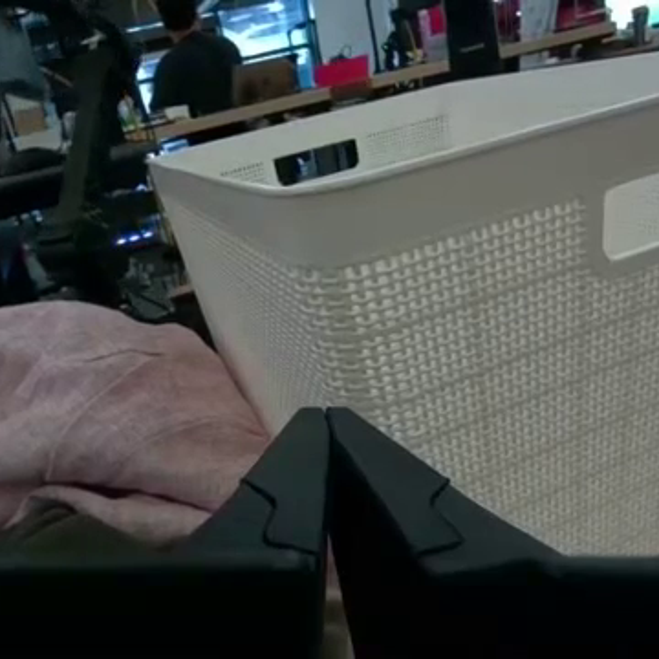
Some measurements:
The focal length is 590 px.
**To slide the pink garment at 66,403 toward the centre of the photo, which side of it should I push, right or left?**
left

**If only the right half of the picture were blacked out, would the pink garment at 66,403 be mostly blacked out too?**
no

